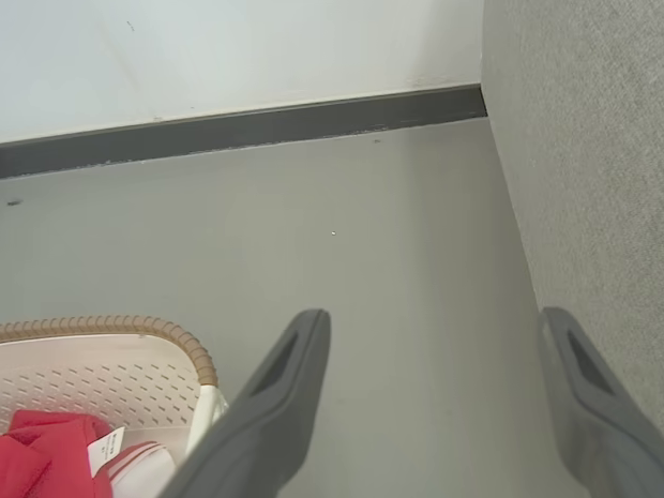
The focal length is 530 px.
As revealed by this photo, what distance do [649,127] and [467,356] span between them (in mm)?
316

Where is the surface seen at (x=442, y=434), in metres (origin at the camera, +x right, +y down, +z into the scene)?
(0.094, 0.161, 0.439)

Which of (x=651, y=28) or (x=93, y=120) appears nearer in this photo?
(x=651, y=28)

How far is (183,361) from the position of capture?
389 millimetres

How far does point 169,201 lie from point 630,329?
1.940 feet

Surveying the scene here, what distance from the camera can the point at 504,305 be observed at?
0.502 meters

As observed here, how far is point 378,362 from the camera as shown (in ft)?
1.635

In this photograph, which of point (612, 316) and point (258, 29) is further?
point (258, 29)

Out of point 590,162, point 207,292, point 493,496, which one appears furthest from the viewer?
point 207,292

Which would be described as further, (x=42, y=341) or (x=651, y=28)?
(x=42, y=341)

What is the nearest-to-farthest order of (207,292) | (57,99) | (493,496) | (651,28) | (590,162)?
(651,28) < (590,162) < (493,496) < (207,292) < (57,99)

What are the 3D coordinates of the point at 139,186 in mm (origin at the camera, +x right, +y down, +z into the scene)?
(-229, -73, 730)

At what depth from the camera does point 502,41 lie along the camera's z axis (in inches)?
17.41

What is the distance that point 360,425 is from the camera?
1.521ft

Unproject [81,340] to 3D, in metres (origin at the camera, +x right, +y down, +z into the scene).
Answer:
(-0.167, 0.064, 0.400)

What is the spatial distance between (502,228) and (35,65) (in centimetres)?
54.1

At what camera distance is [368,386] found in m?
0.485

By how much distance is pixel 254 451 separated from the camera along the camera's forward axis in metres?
0.078

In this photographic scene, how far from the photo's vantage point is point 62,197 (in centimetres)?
74.5

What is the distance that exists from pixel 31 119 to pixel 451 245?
20.71 inches

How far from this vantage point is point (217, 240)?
2.108 feet

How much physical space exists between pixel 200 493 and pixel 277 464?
0.050 ft

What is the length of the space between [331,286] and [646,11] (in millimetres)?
401
